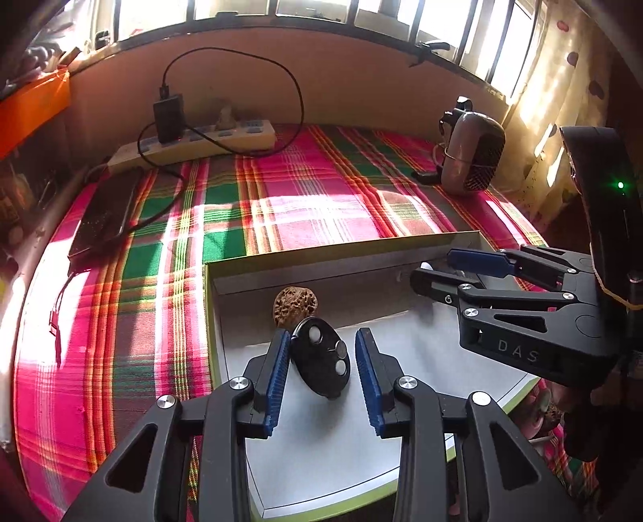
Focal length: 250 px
So how far away from us is the black charger at [168, 118] in this picture? Roughly is fine.
roughly 24 centimetres
need distance the black charger at [168, 118] to the brown walnut at [295, 305]
Roughly is fine.
roughly 32 centimetres
How far is the brown walnut at [295, 305] from where the picture was taken? Roughly is fine.
roughly 14 centimetres
Please report the distance between the lens and pixel [250, 272]. Roughly is fine.
roughly 16 centimetres
